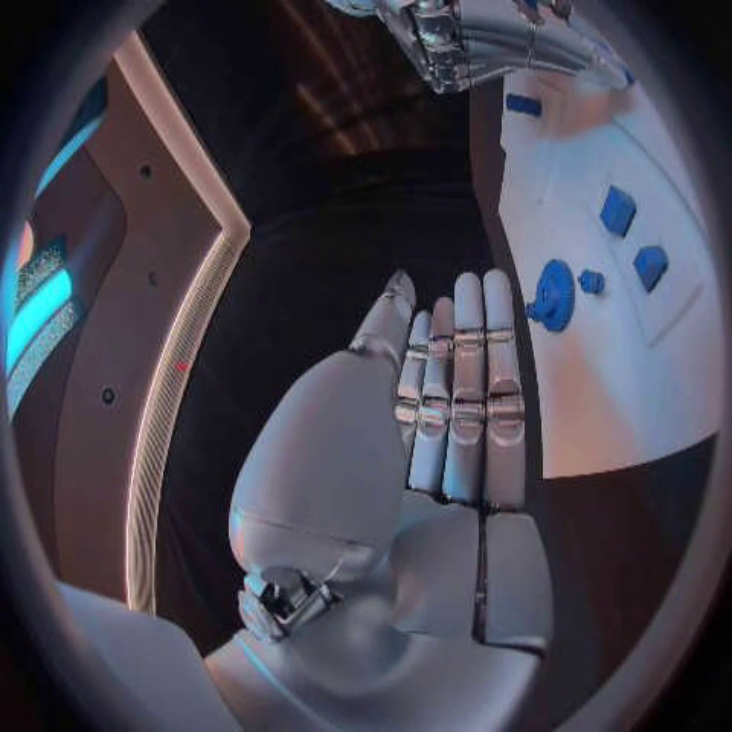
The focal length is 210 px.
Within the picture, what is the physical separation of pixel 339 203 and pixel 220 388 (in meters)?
1.156

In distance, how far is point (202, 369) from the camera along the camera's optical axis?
1.162 m

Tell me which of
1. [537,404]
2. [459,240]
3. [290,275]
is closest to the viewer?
[537,404]

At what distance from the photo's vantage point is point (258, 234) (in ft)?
4.759

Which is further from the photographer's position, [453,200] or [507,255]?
[453,200]

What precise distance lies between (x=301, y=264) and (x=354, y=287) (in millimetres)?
417

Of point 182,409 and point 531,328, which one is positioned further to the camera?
point 182,409

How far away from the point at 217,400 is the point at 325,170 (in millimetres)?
1310

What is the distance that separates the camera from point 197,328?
1229 mm

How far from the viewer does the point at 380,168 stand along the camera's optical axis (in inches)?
38.65

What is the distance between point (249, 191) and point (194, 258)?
0.616 metres

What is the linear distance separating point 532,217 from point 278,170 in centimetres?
161.8

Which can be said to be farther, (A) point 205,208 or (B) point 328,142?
(A) point 205,208

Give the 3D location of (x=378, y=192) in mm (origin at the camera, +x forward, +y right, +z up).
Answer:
(1047, 67, 811)

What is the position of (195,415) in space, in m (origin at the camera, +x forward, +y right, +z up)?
(1.052, -1.110, -0.257)

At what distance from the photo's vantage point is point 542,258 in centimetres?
18.2

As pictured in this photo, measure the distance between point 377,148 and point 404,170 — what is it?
18.2 cm

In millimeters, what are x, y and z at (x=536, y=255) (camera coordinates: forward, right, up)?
(196, 216, 114)

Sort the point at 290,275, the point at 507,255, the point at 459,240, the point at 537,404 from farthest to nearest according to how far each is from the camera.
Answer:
1. the point at 290,275
2. the point at 459,240
3. the point at 507,255
4. the point at 537,404

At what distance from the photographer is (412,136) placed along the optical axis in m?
0.793

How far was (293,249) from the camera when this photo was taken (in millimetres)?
1153

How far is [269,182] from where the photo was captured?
1.209m

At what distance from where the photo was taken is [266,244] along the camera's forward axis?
1.323 metres
